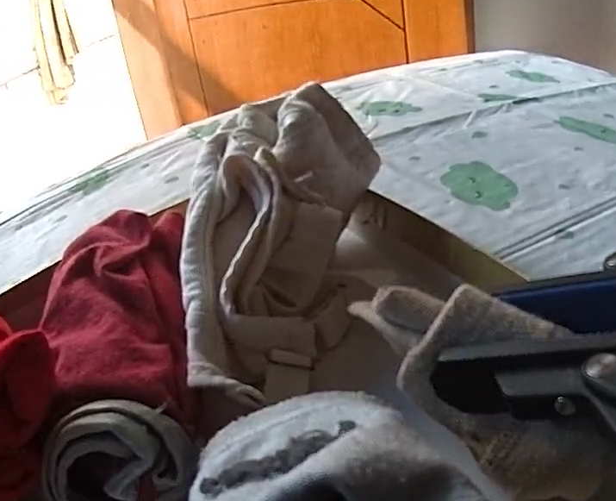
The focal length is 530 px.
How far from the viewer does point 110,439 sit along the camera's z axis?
0.126 metres

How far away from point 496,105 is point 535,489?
1.226 ft

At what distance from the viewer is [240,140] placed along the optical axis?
0.217 metres

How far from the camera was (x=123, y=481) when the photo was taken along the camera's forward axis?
125 millimetres

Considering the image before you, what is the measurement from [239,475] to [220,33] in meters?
1.119

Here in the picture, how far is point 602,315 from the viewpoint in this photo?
4.59 inches

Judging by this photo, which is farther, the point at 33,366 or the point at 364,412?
the point at 33,366

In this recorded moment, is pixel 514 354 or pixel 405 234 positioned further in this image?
pixel 405 234

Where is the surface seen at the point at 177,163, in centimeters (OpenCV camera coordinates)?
(-10.8, -7.4, 42.3)

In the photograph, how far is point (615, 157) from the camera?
310 millimetres

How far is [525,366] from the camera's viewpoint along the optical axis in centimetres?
10.6

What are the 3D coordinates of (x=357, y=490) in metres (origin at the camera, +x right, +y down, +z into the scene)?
(0.008, 0.040, 0.082)

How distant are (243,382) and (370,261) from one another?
0.301 feet

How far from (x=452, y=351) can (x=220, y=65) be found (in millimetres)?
1122

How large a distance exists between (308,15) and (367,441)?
97.3 cm

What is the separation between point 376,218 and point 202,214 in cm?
8.8

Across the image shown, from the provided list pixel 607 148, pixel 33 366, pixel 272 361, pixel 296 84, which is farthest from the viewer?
pixel 296 84

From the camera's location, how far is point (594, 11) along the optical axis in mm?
716

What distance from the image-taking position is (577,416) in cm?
9.4

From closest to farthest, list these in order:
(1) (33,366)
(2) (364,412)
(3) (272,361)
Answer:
(2) (364,412) < (1) (33,366) < (3) (272,361)

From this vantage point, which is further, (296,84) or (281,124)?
(296,84)

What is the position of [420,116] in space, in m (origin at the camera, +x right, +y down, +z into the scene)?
(0.087, -0.112, 0.416)

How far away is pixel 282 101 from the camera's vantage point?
9.15 inches
